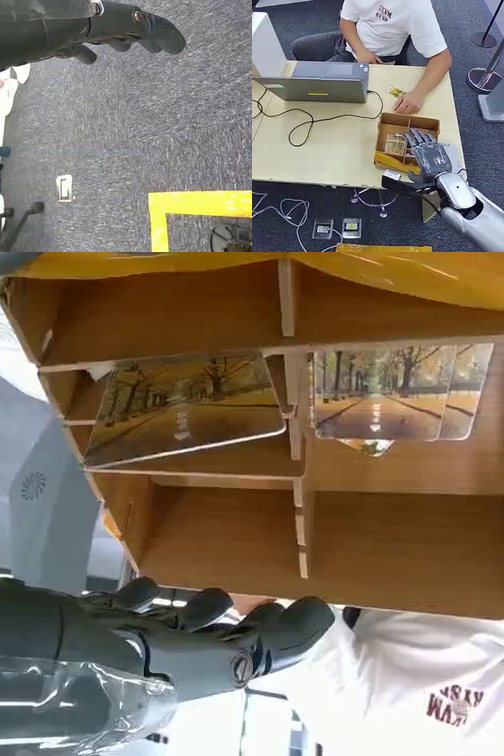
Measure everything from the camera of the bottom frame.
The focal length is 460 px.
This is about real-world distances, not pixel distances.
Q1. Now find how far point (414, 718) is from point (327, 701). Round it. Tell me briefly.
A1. ~12 cm

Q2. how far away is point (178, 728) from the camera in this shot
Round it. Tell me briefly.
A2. Roughly 500 cm from the viewpoint.

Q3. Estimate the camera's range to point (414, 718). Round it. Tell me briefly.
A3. About 67 cm.

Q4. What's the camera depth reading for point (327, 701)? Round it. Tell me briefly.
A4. Approximately 68 cm.

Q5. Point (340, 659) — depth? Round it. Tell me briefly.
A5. Roughly 68 cm.

